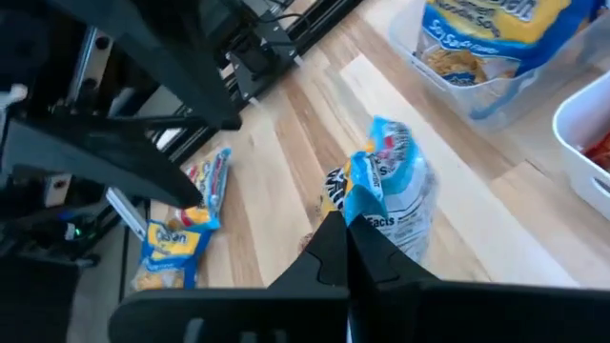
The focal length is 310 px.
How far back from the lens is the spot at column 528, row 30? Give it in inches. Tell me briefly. The distance between the lens and the spot at column 528, row 30 is 8.8 inches.
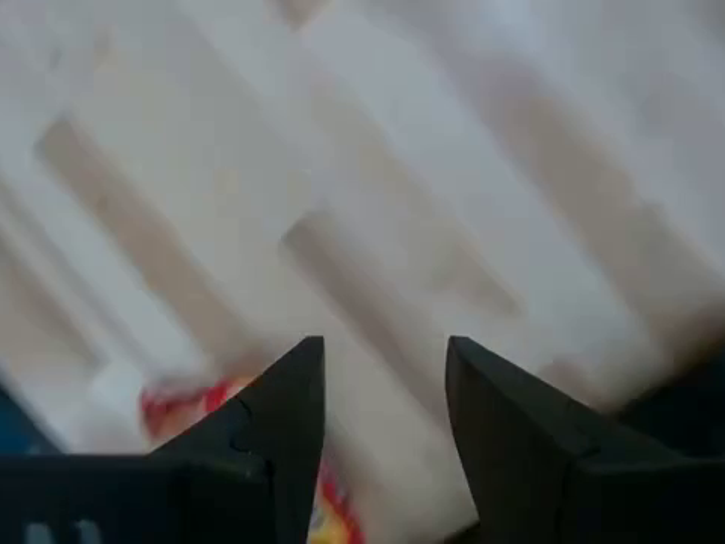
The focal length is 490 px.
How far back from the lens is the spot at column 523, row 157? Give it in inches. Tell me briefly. The distance between the lens and the spot at column 523, row 157 is 10.3 inches.
